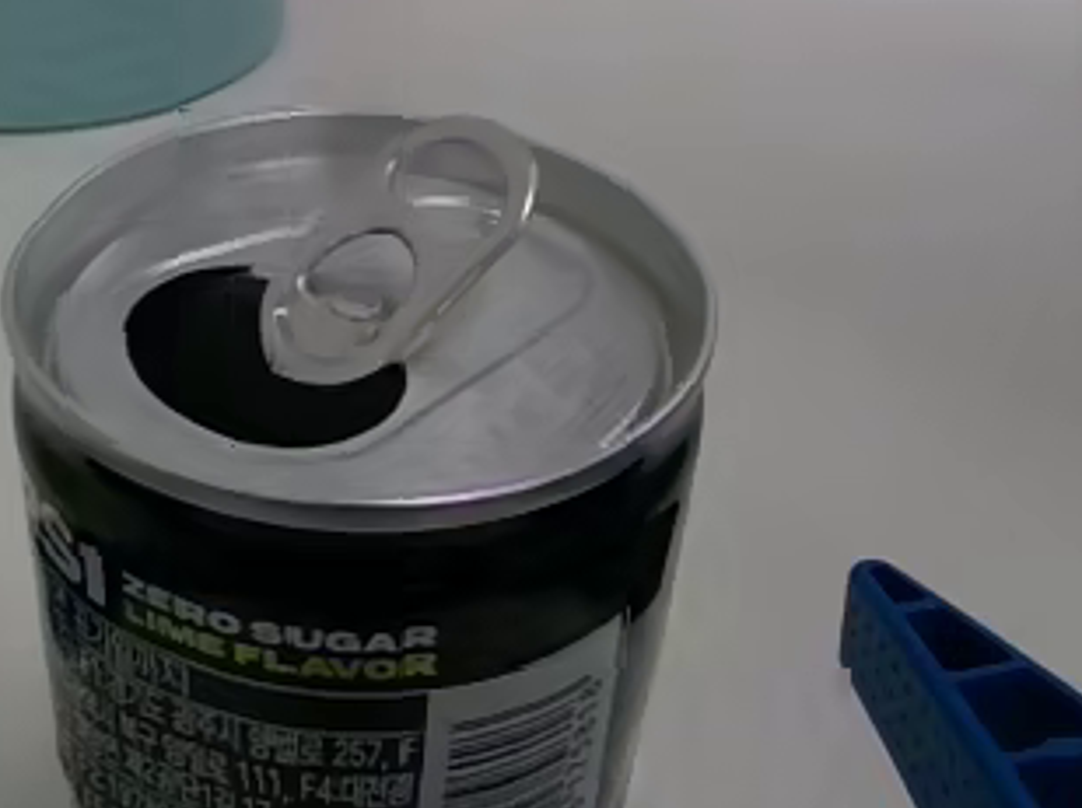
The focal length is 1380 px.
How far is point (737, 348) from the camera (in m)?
0.269
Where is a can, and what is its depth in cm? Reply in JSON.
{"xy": [358, 690], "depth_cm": 9.1}
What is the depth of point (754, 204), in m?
0.318
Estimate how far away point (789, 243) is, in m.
0.304
